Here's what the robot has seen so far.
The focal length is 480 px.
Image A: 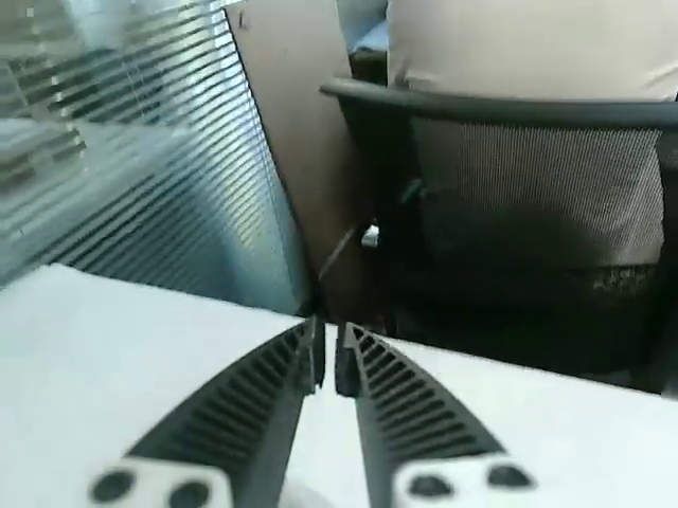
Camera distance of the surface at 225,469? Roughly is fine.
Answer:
3 inches
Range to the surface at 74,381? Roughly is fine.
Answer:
19 inches
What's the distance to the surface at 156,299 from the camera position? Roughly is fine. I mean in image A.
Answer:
23 inches
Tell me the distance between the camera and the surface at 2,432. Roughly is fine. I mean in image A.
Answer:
18 inches
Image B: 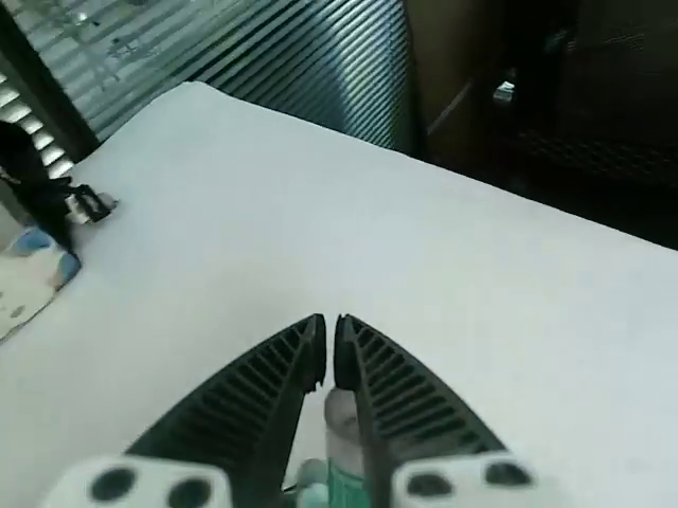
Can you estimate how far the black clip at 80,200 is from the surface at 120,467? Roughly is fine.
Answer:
18 inches
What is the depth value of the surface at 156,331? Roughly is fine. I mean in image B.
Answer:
16 inches
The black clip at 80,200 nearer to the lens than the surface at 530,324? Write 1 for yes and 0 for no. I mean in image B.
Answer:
0
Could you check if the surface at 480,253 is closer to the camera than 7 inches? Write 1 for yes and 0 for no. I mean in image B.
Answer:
0
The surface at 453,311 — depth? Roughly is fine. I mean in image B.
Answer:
15 inches
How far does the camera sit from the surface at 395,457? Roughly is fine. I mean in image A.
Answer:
3 inches
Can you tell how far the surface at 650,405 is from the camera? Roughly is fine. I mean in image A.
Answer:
16 inches
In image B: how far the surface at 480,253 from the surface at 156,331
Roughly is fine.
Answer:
11 inches
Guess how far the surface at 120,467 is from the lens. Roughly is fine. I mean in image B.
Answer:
3 inches
